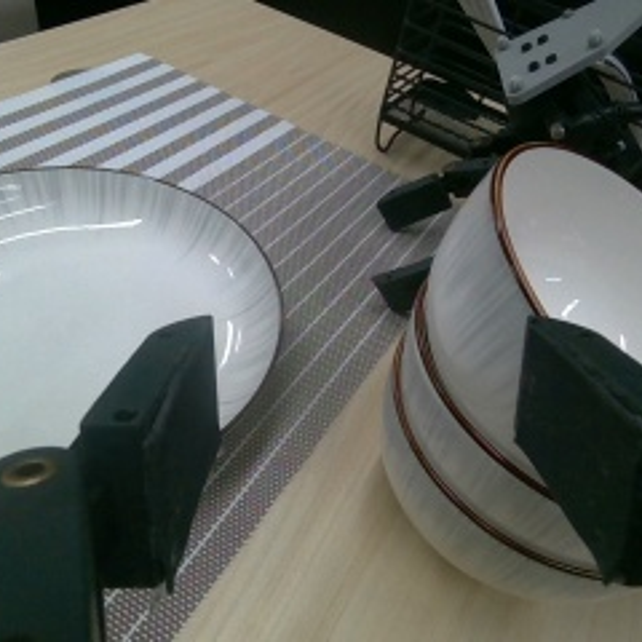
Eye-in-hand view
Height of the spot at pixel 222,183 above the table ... 0 inches
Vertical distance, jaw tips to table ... 5 inches
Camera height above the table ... 8 inches
